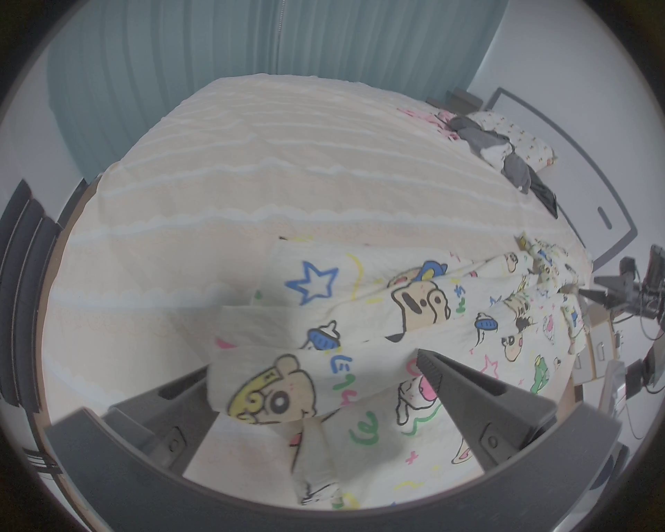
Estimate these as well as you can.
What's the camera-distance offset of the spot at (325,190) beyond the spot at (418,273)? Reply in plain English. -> The offset in depth of the spot at (325,190) relative to the spot at (418,273) is 61 millimetres.
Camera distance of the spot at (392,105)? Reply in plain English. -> The distance from the camera to the spot at (392,105) is 500 millimetres.
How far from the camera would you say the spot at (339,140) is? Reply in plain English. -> From where the picture was taken, the spot at (339,140) is about 245 millimetres away.
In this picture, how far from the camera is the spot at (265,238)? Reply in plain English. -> From where the picture was taken, the spot at (265,238) is about 135 millimetres away.
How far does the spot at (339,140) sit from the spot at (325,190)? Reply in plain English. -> From the spot at (325,190) to the spot at (339,140) it is 138 millimetres.
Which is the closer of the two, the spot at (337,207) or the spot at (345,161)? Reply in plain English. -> Out of the spot at (337,207) and the spot at (345,161), closest to the camera is the spot at (337,207).
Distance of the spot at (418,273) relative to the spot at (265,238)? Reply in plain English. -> The distance of the spot at (265,238) from the spot at (418,273) is about 116 millimetres.
